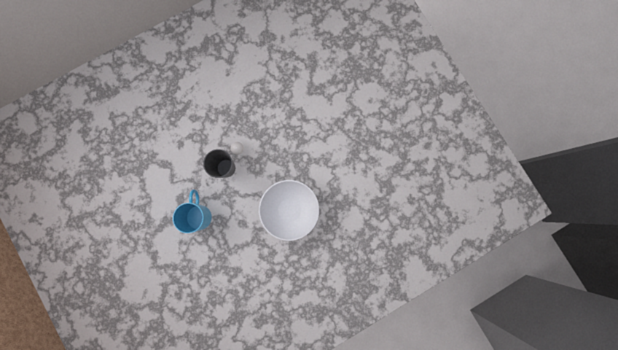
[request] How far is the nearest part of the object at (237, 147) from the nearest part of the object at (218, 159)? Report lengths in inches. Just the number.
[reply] 0.7
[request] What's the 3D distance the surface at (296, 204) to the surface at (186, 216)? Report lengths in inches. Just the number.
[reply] 13.1
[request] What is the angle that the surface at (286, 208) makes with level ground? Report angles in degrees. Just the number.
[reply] 0
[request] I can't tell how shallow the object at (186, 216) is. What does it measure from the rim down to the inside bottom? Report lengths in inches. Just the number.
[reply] 4.1
